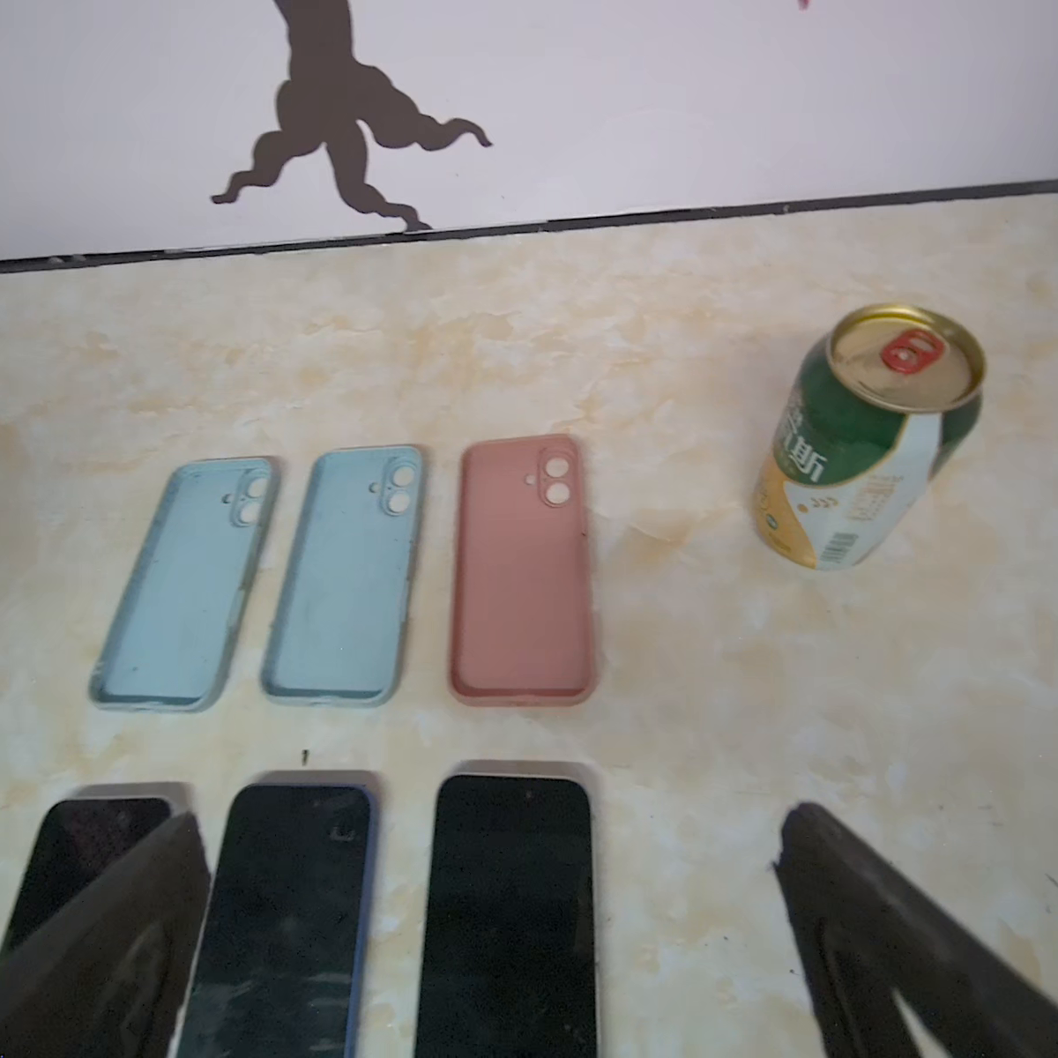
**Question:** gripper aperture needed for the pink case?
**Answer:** about 7.5 cm

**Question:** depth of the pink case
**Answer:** about 32.6 cm

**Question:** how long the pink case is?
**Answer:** about 15.3 cm

